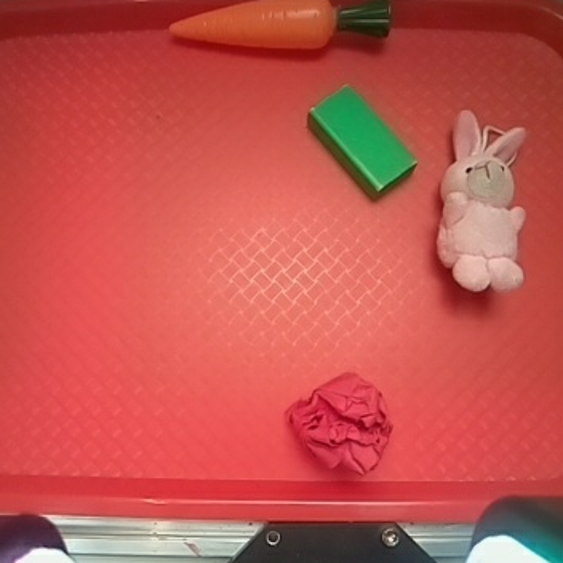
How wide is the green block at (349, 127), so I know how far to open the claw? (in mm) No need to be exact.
I'd put it at 35 millimeters.
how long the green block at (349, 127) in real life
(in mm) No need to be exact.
Probably 66 millimeters.
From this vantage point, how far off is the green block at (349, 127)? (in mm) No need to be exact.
311 millimeters.
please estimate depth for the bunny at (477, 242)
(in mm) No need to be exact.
Maybe 288 millimeters.
